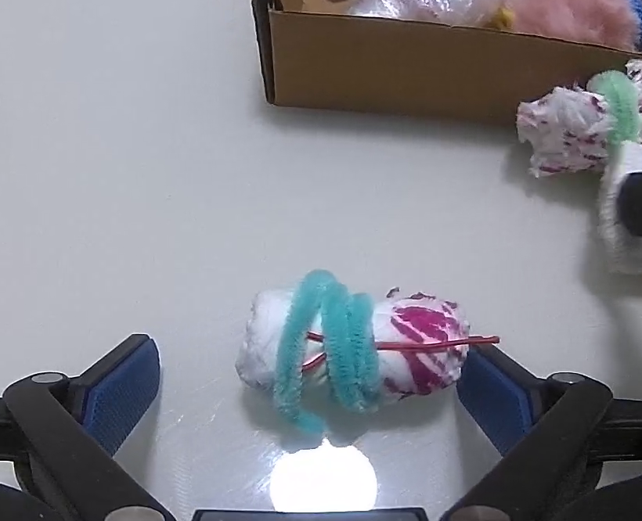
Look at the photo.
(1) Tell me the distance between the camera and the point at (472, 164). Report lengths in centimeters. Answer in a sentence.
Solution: It's 21.3 centimetres away.
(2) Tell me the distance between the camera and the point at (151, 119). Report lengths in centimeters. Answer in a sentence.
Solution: It's 22.3 centimetres away.
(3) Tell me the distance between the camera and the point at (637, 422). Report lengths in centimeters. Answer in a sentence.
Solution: It's 8.6 centimetres away.
